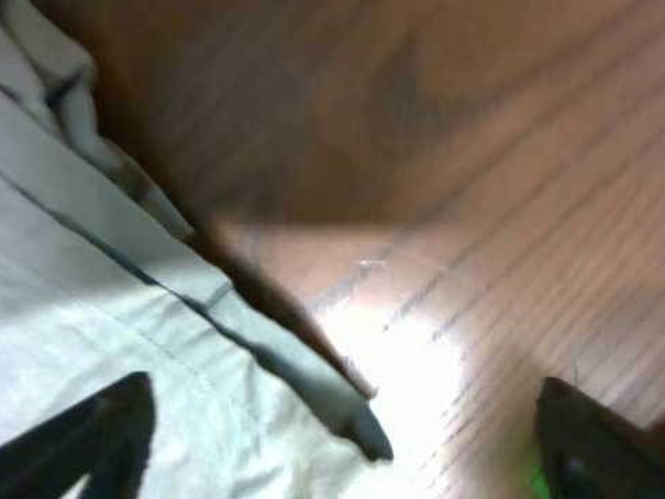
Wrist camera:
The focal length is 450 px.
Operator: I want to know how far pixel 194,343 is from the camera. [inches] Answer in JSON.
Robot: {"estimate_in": 7.0}
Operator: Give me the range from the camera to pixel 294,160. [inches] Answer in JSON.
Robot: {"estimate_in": 6.6}
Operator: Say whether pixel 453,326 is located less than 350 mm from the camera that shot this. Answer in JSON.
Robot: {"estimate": true}
